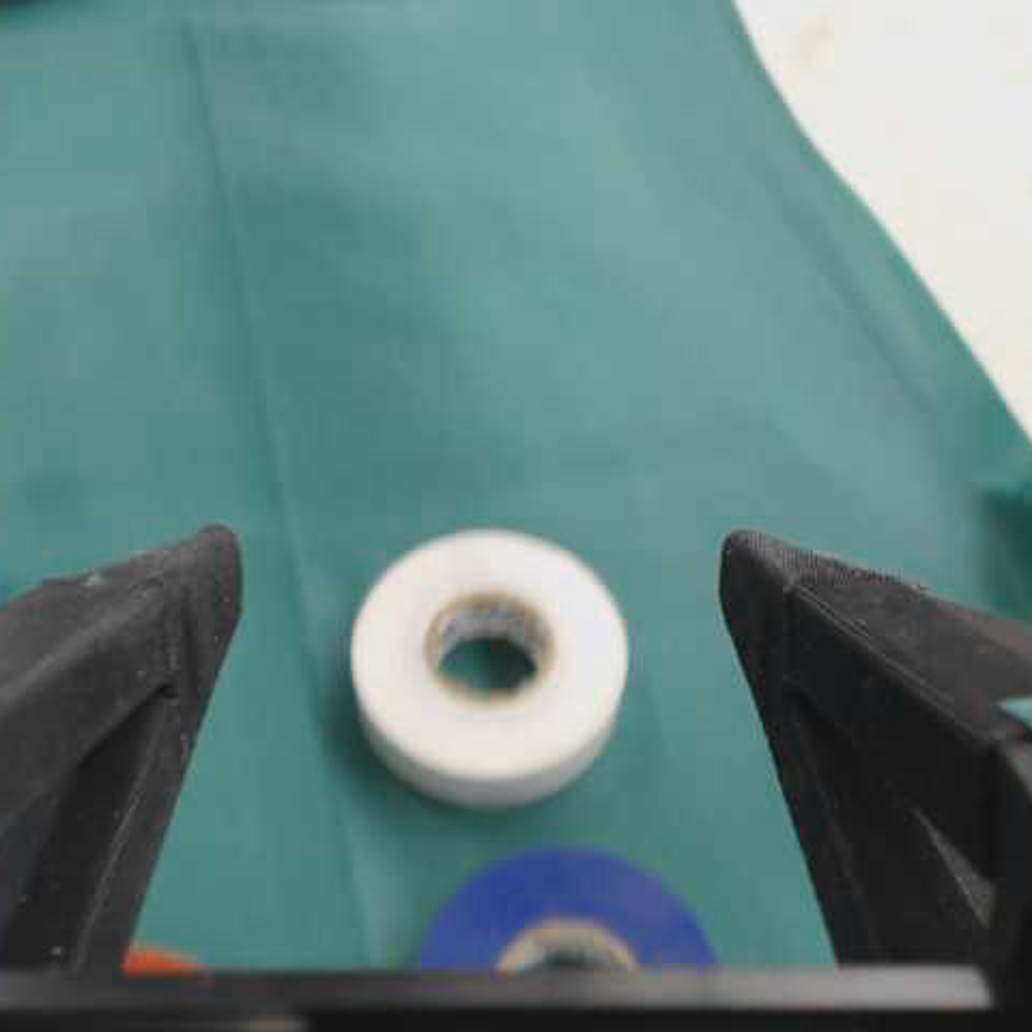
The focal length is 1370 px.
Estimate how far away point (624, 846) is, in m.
0.366
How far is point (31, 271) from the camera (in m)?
0.486
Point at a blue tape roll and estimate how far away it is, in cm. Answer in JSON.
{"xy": [545, 886], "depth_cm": 34.0}
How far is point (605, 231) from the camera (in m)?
0.506
